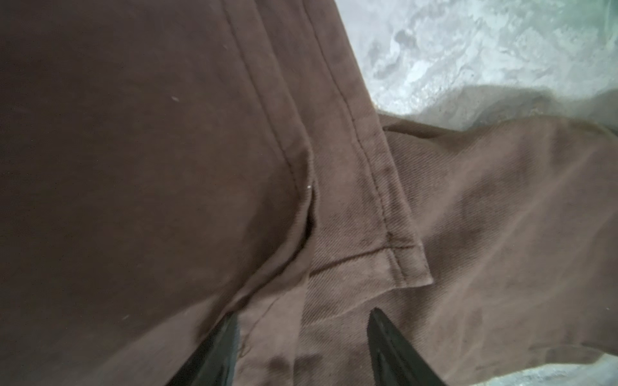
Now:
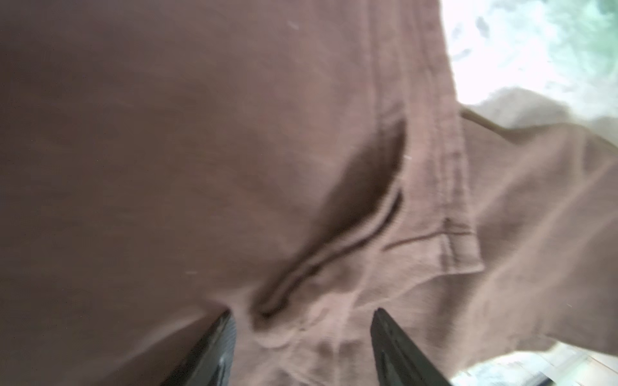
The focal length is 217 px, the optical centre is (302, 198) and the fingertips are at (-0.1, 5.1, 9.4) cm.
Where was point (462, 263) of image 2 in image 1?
[410, 277]
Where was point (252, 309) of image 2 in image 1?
[197, 338]
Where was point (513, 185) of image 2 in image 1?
[467, 190]
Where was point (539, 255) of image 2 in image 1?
[527, 258]
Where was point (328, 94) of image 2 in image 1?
[225, 143]
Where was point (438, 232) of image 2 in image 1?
[383, 246]
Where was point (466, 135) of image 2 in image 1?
[394, 150]
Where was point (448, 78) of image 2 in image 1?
[364, 101]
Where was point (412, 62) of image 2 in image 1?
[322, 94]
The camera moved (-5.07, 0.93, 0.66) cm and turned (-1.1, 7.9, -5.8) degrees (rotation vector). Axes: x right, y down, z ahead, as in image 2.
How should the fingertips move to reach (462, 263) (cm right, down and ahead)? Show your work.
Match in image 1: (410, 277)
Lens distortion: small
Without the rotation = (410, 277) rotated by (1.1, -7.9, 5.8) degrees = (367, 277)
Parallax in x = 367 - 462 = -95 px
Pixels from centre = 367 - 302 = 65 px
Depth = (focal length * move right - pixels from centre * move ahead) / parallax = (217 * (-5.07) - 65 * 0.66) / (-95) = (-1100.19 - 42.9) / (-95) = -1143.09 / (-95) = 12.0 cm
Right of the camera ~ 8.9 cm
Down from the camera ~ 3.3 cm
Offset = (right, down, depth) - fingertips = (8.9, 3.3, 12.0) - (-0.1, 5.1, 9.4) = (9.0, -1.8, 2.6) cm
Between the fingers? no
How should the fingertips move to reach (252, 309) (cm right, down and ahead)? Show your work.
Match in image 1: (197, 338)
Lens distortion: small
Without the rotation = (197, 338) rotated by (1.1, -7.9, 5.8) degrees = (144, 330)
Parallax in x = 144 - 252 = -108 px
Pixels from centre = 144 - 302 = -158 px
Depth = (focal length * move right - pixels from centre * move ahead) / parallax = (217 * (-5.07) - (-158) * 0.66) / (-108) = (-1100.19 - (-104.28)) / (-108) = -995.91 / (-108) = 9.2 cm
Right of the camera ~ -2.1 cm
Down from the camera ~ 4.4 cm
Offset = (right, down, depth) - fingertips = (-2.1, 4.4, 9.2) - (-0.1, 5.1, 9.4) = (-2.0, -0.7, -0.2) cm
Between the fingers? maybe
